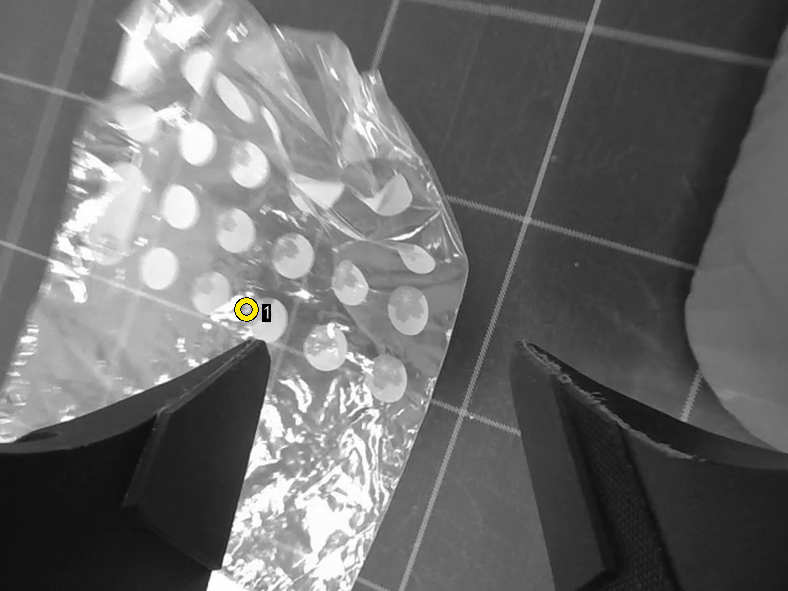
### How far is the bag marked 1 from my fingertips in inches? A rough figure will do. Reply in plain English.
The gap between the jaw tips and the bag marked 1 is about 6 inches.

